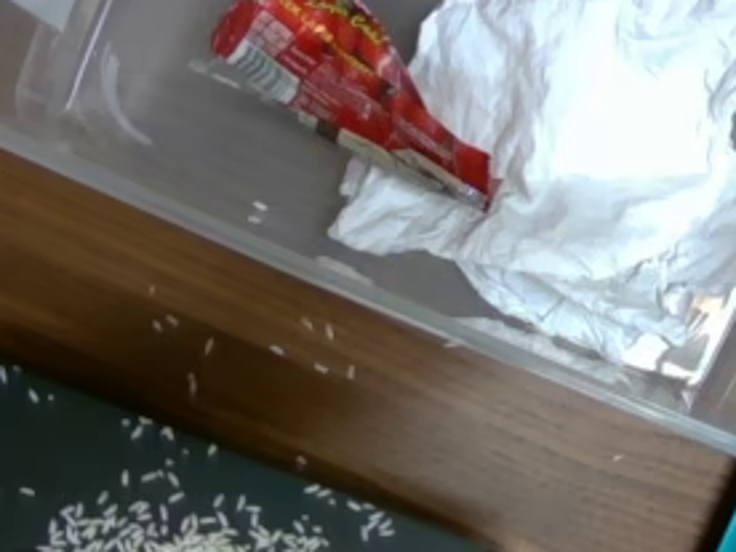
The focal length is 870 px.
Tell me the distance between the camera and pixel (622, 542). Use centimeters.

approx. 36.7 cm

Which has the larger depth value, pixel (62, 382) or pixel (681, 81)?

pixel (62, 382)

Please report the distance between the lens and pixel (137, 222). Use centimeters.

approx. 38.0 cm

I'm checking: pixel (350, 545) further than 47 cm from the camera? (yes/no)

no

